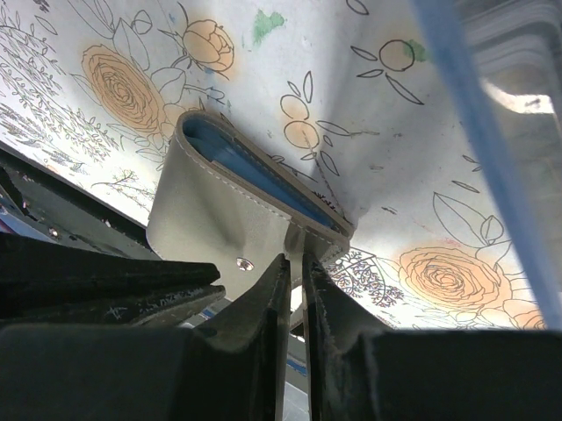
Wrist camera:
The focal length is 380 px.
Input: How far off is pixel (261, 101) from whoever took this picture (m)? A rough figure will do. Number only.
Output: 0.12
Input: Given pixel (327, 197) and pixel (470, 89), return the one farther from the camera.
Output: pixel (327, 197)
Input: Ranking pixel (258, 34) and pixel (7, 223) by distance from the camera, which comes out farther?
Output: pixel (7, 223)
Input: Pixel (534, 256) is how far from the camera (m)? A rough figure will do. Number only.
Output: 0.11
